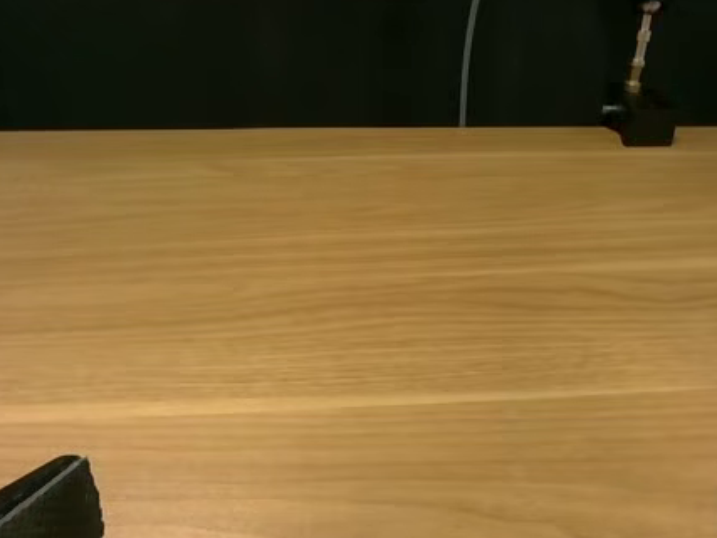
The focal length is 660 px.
The distance from the camera to the surface at 125,390 is 322 millimetres.
From the lens, the surface at 622,416 is about 301 millimetres away.
Between the surface at 59,185 and the surface at 556,37, the greater distance from the camera belongs to the surface at 556,37.
Relative to the camera, the surface at 115,219 is deeper than the surface at 685,399 by 154 millimetres.
The distance between the camera and the surface at 282,145 comes out to 571 millimetres.
